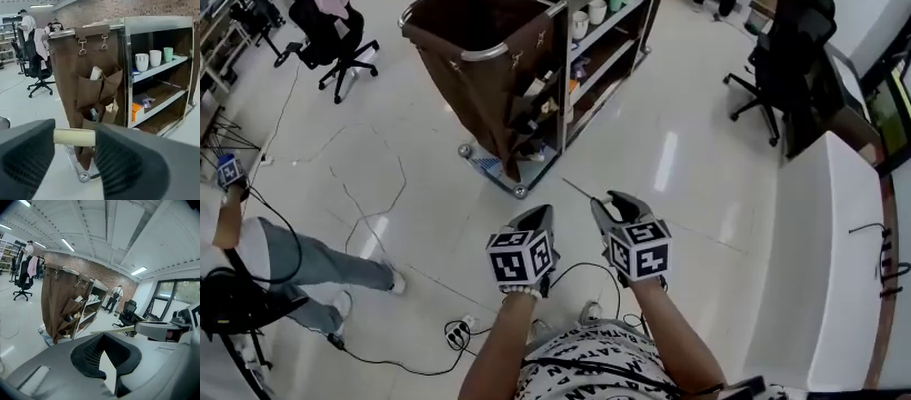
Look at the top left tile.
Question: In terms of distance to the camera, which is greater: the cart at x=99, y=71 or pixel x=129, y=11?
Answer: Pixel x=129, y=11

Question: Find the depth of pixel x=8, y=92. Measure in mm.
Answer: 2319 millimetres

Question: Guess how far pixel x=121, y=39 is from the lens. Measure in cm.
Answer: 53.9 centimetres

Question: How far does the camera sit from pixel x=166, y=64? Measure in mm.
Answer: 814 millimetres

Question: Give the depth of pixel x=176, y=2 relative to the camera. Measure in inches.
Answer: 91.3 inches

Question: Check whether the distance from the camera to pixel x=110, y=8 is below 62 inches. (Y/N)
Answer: N

